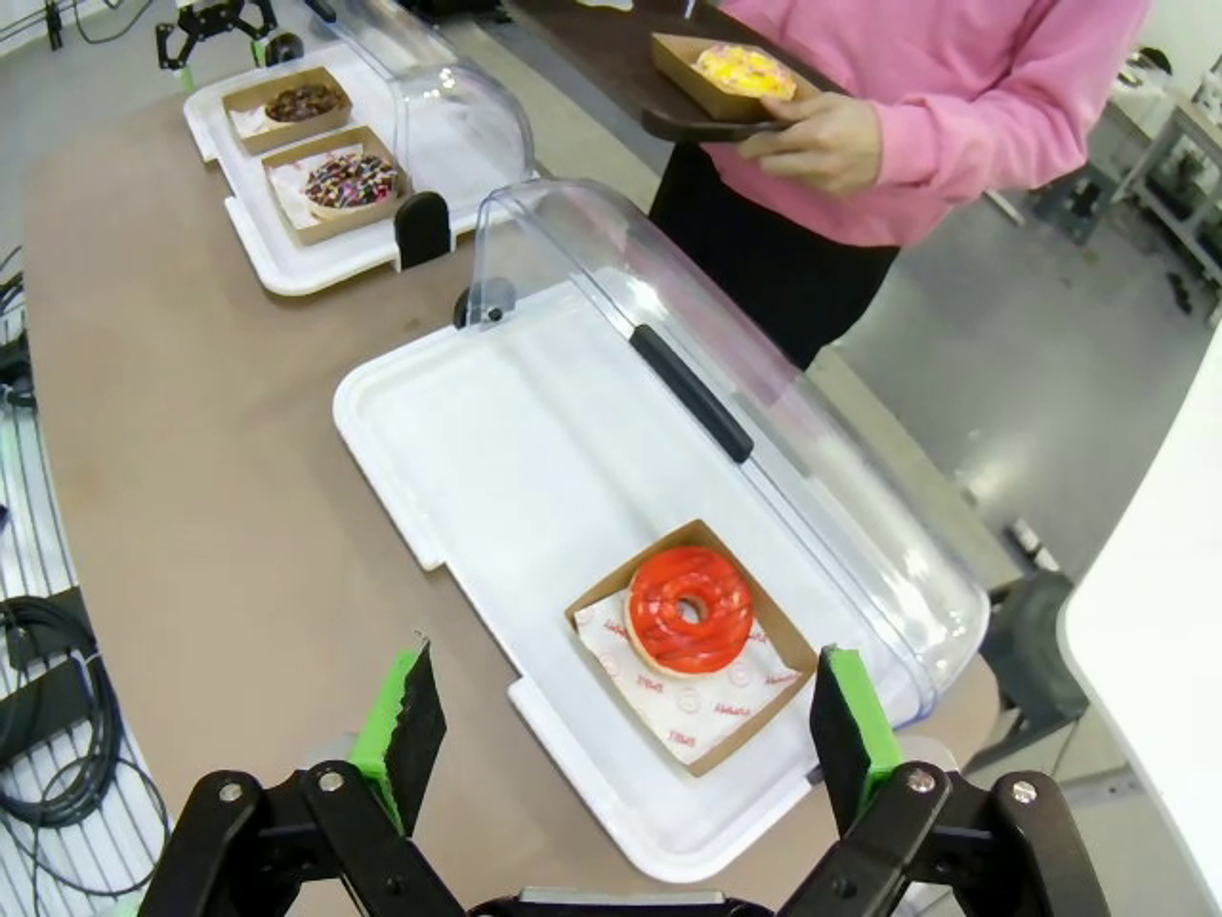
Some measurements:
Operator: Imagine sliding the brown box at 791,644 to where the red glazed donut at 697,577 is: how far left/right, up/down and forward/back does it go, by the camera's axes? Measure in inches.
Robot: Left 2.8 inches, up 2.0 inches, back 0.2 inches.
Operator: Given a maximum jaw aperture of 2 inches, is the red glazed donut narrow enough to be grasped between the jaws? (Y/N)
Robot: N.
